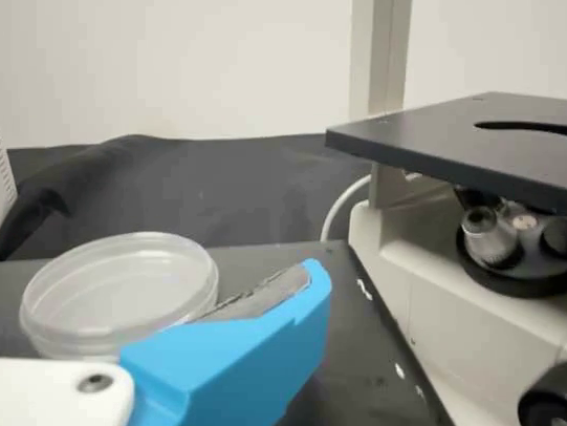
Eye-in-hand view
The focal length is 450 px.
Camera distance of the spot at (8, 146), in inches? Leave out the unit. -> 38.9
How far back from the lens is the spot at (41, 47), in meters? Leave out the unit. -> 0.919
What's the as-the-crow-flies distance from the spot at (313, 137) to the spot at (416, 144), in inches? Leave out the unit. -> 29.0
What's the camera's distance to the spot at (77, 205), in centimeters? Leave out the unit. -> 61.6
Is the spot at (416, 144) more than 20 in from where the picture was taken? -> no
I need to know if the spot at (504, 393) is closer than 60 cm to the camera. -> yes
